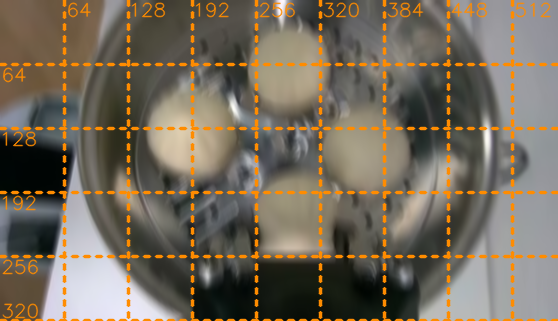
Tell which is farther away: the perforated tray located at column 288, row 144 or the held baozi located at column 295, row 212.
the perforated tray
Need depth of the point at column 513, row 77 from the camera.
44.9cm
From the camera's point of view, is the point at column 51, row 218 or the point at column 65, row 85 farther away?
the point at column 65, row 85
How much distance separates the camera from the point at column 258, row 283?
14.2cm
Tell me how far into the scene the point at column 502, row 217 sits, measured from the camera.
40.5cm
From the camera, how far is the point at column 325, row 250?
22.3cm
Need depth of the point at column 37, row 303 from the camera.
107.5cm
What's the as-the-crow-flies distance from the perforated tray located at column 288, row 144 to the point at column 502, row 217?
34.6cm
